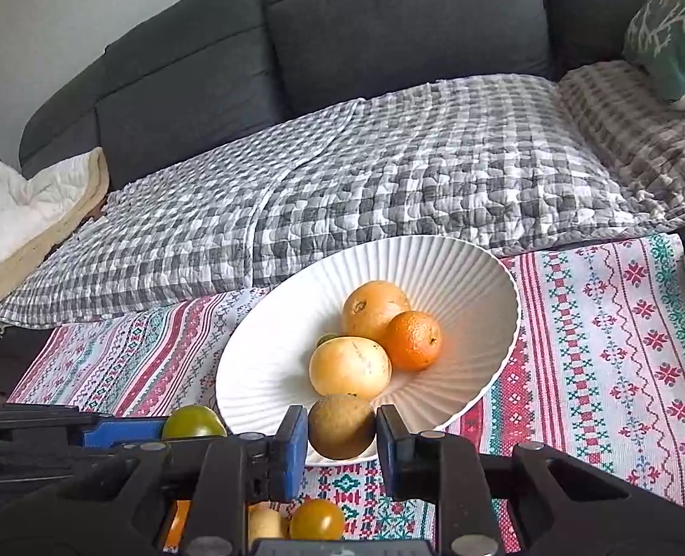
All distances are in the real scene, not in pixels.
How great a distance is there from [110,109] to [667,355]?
131.1cm

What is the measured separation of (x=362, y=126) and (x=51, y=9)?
1349 millimetres

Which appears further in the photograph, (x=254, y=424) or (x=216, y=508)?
(x=254, y=424)

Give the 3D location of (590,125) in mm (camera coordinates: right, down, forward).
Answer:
(322, -205, 502)

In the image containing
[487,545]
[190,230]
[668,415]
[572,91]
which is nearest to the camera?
[487,545]

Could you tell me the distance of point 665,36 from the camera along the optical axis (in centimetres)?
31.7

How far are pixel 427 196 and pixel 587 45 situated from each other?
534mm

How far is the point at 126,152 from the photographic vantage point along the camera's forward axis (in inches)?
42.31

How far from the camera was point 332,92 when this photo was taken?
0.85 m

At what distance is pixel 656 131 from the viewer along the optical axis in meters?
0.34

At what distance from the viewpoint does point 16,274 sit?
0.89 m

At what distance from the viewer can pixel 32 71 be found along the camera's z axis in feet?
4.14

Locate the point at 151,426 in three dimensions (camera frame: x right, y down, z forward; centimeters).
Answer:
(-9.1, 6.9, 19.1)

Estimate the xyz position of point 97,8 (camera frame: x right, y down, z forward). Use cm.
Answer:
(-78.2, -89.2, 111.0)

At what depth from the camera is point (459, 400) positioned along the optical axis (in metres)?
0.22

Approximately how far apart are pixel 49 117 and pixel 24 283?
77.4 centimetres

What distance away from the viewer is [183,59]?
0.97 meters

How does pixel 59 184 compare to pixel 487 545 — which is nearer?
pixel 487 545

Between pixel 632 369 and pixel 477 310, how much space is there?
108mm

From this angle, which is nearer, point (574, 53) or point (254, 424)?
point (254, 424)

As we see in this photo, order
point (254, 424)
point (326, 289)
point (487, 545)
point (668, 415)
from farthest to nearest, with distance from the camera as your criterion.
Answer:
point (326, 289), point (254, 424), point (668, 415), point (487, 545)

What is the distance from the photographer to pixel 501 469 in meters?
0.09

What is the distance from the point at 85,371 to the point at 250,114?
2.200 ft
